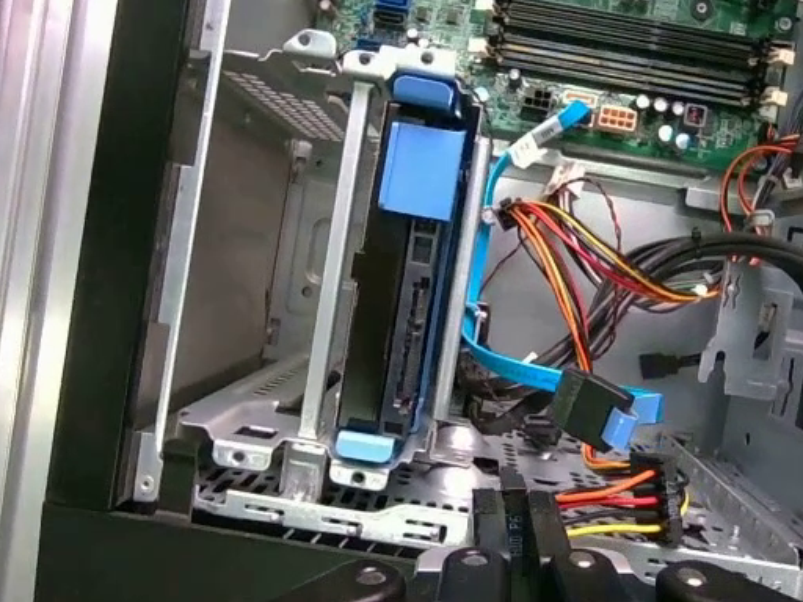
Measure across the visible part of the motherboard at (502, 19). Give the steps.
Actual size: about 24.7 cm
Endpoints: (319, 10), (792, 35)
Size in pixels = sqrt((792 - 319)^2 + (35 - 10)^2) = 474 px
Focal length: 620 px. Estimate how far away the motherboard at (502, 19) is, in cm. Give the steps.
Depth = focal length * actual size / size in pixels = 620 * 24.7 / 474 = 32.3 cm
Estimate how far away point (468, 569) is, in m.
0.108
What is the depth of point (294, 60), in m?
0.188
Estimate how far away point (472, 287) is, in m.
0.255
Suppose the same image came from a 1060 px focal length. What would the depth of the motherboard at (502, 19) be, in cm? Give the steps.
Depth = focal length * actual size / size in pixels = 1060 * 24.7 / 474 = 55.2 cm
